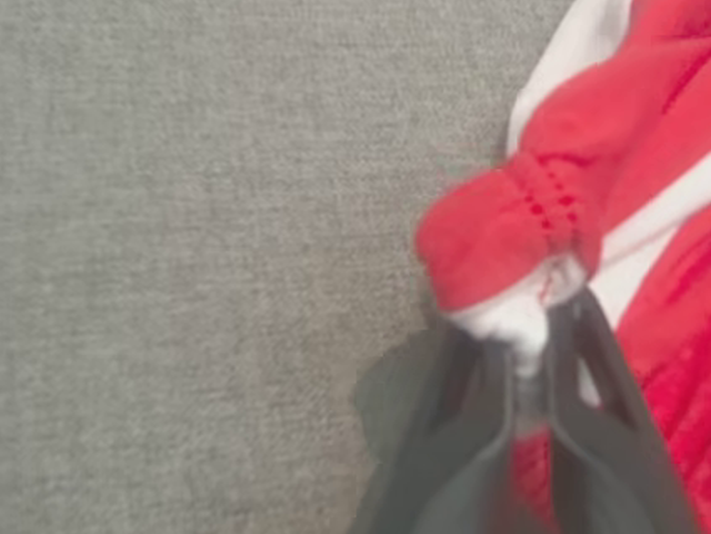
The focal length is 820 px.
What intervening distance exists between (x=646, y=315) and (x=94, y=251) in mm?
85

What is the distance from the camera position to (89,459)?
0.392 feet

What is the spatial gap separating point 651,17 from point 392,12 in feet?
0.173

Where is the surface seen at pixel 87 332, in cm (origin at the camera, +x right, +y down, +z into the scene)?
(-3.7, 0.9, 12.8)

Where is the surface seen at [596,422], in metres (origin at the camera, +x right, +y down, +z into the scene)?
(0.025, 0.016, 0.082)

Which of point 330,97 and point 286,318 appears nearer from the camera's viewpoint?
point 286,318

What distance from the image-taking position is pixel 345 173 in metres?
0.147

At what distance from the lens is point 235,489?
0.394 feet

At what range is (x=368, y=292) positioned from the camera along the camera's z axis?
13.6 cm

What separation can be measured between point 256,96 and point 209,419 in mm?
59

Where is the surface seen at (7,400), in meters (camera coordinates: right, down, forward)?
(-0.045, 0.018, 0.122)

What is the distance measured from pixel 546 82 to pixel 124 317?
88 mm

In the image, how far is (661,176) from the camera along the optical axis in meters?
0.124

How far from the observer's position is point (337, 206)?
0.143 metres

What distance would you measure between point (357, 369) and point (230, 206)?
34 mm

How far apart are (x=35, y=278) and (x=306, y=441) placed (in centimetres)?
4.5

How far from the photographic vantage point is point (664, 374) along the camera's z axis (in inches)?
4.98

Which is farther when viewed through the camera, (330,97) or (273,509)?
(330,97)

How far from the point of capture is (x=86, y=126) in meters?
0.144

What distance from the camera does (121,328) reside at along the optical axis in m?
0.128
